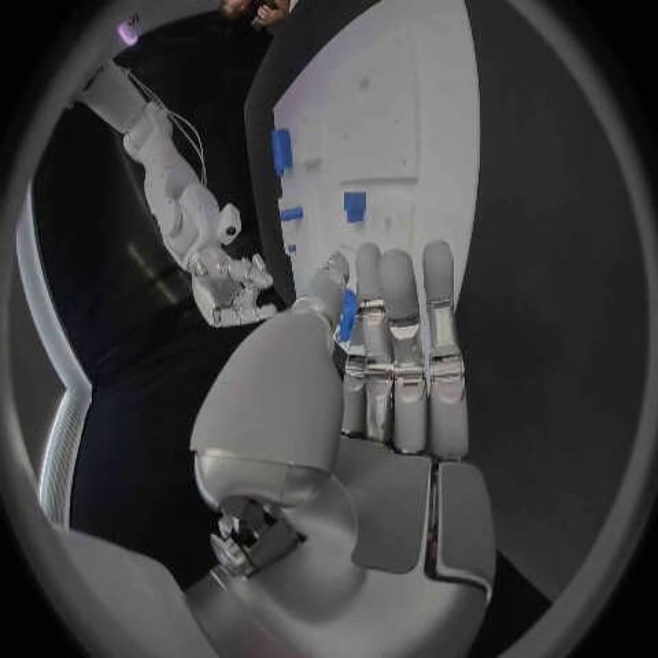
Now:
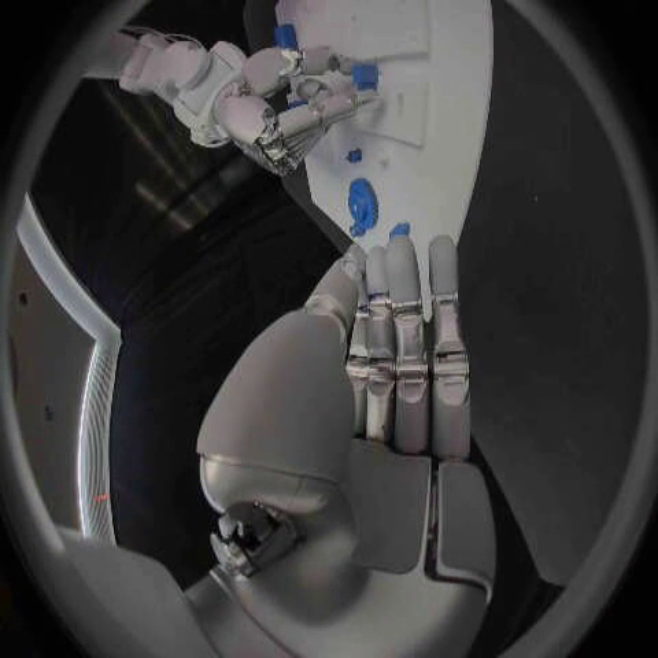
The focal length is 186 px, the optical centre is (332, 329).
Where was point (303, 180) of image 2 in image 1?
[288, 280]
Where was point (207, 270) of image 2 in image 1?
[187, 350]
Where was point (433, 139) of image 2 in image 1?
[418, 262]
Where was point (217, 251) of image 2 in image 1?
[198, 332]
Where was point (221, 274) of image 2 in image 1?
[200, 357]
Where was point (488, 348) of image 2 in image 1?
[475, 445]
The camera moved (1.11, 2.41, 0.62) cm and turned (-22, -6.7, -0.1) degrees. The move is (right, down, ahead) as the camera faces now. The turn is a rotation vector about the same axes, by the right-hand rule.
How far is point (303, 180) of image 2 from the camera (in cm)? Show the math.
Match in image 1: (288, 280)
Lens distortion: too large to triangulate
Estimated depth ≈ 42.4 cm
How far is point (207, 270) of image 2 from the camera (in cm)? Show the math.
Match in image 1: (187, 350)
Lens distortion: too large to triangulate
Estimated depth ≈ 111.1 cm
